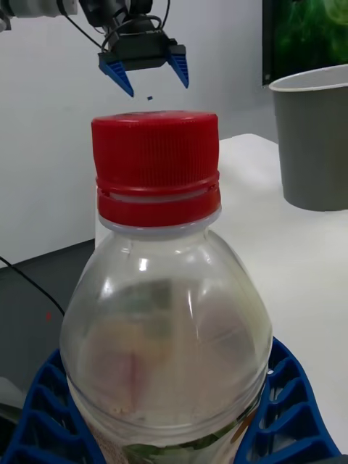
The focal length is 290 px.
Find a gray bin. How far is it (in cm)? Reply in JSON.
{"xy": [312, 118], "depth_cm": 46.2}
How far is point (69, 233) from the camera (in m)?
2.009
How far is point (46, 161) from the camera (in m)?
1.741
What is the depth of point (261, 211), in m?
0.605
